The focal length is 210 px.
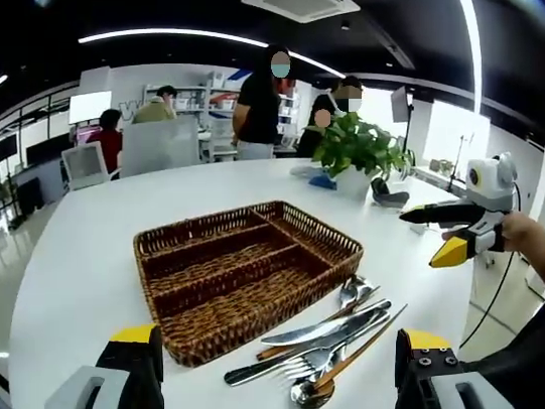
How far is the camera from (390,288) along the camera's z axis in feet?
1.060

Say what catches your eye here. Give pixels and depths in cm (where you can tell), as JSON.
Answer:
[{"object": "potted green plant", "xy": [356, 152], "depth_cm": 67.4}, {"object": "brown wicker tray", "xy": [189, 341]}]

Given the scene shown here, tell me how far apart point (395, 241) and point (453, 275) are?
0.190 meters

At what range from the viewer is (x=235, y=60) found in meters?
3.871

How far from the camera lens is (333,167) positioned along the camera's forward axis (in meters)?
0.743

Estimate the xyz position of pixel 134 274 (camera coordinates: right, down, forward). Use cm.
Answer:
(-24.2, 11.4, 29.9)

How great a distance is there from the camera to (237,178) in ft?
2.782

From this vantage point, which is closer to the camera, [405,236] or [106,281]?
[106,281]

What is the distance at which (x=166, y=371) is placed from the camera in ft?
0.534

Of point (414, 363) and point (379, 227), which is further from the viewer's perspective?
point (379, 227)

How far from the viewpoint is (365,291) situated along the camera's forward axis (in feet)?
0.990

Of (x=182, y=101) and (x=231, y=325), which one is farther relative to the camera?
(x=182, y=101)

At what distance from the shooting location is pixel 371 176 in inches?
28.60

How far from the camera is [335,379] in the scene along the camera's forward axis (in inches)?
6.84

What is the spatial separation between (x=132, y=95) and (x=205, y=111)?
1674 mm

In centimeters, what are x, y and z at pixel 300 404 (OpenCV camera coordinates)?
(2.5, 19.1, 13.6)

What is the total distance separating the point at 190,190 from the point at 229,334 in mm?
574

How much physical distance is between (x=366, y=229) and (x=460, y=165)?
10.843 feet
